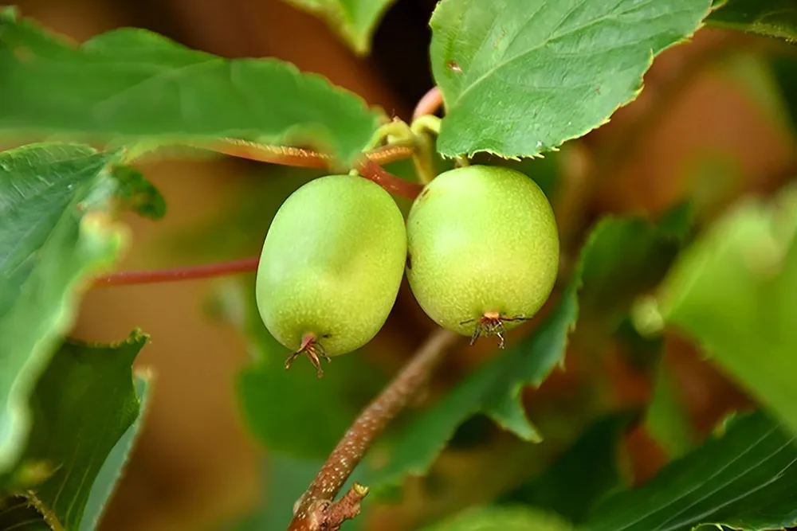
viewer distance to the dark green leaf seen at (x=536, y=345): 22.9 centimetres
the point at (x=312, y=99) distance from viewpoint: 16.7 centimetres
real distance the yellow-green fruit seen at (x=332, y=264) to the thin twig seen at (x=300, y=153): 2.3 centimetres
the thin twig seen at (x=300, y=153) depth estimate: 19.1 centimetres
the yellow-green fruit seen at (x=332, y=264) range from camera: 17.6 centimetres
